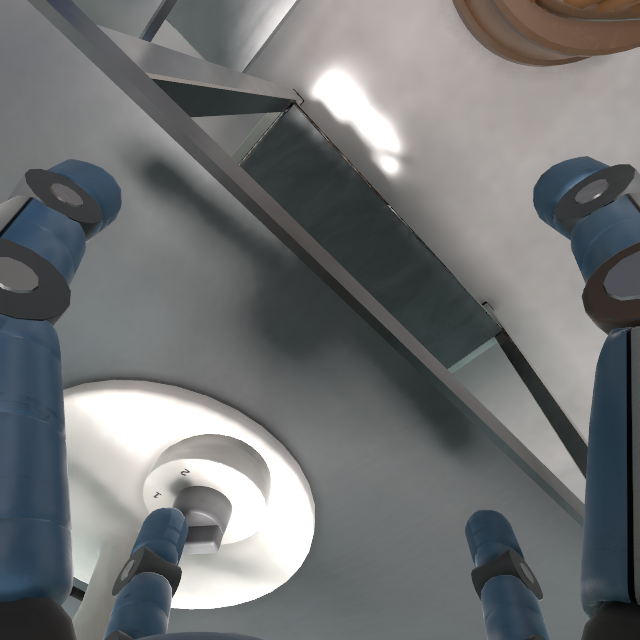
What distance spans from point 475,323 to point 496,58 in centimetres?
73.1

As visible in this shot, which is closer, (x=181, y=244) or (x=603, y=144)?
(x=181, y=244)

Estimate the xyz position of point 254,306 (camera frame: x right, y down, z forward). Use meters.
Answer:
(-0.034, -0.007, 0.211)

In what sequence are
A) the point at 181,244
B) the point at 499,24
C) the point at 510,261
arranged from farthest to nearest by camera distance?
the point at 510,261
the point at 499,24
the point at 181,244

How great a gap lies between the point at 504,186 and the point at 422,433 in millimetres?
1230

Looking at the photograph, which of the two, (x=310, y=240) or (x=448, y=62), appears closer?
(x=310, y=240)

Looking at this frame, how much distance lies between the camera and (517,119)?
3.853 ft

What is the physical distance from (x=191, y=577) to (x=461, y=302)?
1.103 m

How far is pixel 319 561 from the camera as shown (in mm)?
305

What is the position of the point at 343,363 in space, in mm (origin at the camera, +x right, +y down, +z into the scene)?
(13, 24, 224)

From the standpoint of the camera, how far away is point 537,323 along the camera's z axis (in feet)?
4.796

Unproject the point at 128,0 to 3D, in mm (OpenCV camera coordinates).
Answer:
(-207, -345, 444)

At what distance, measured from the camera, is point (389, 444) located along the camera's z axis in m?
0.248

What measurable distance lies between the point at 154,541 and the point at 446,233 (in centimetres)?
130.8

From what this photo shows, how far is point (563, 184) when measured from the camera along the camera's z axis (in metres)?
0.118

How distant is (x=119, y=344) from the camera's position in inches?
8.94

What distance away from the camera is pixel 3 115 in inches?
6.95

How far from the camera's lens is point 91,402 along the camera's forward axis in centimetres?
22.7

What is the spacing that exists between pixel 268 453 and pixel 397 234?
987 mm

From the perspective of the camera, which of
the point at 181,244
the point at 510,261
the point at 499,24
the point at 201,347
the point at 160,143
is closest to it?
the point at 160,143

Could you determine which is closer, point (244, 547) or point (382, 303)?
point (244, 547)

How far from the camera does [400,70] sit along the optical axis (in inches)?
44.78
